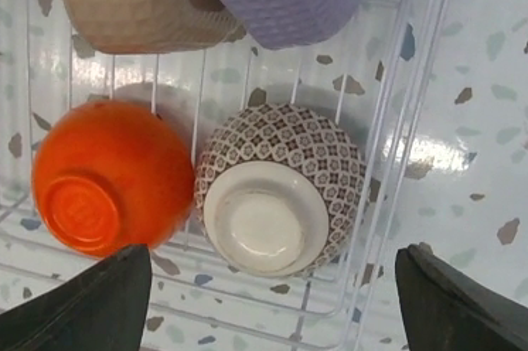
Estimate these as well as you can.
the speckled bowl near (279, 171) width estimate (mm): 98
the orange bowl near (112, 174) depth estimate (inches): 13.1
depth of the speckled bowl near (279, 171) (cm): 30.8
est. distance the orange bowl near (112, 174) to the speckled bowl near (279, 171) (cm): 10.3
